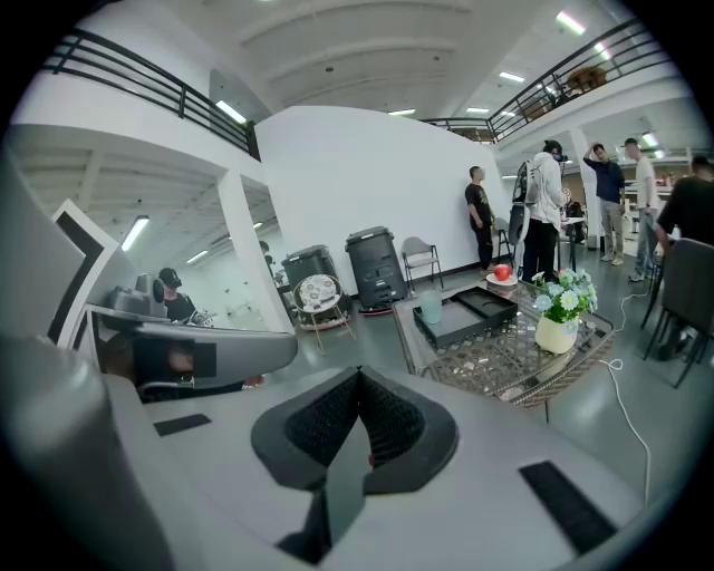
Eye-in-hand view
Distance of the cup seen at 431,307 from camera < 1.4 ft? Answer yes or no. No.
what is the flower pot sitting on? The flower pot is on the woven table with the see-through top.
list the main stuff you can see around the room Gripper, woven table, chairs, black bins, people, railings
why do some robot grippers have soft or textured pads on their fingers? They add friction and conform to the object, so it can be held securely with less squeezing force.
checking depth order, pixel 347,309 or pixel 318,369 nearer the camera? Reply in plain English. Pixel 318,369 is the nearer one.
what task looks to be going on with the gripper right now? No clear task is visible; the gripper is just near a table with items on it and doesn't seem to be holding any of them.
